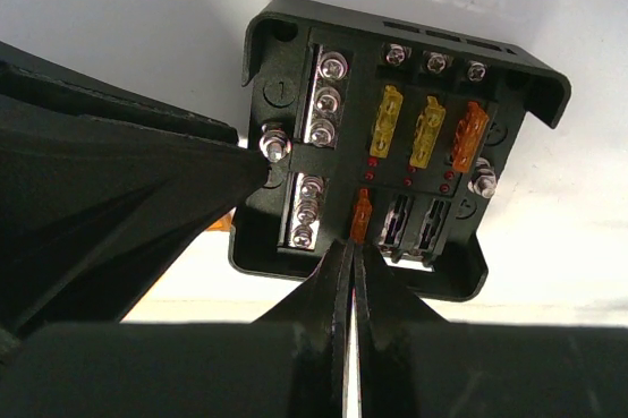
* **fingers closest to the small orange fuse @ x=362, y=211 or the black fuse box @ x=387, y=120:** the small orange fuse
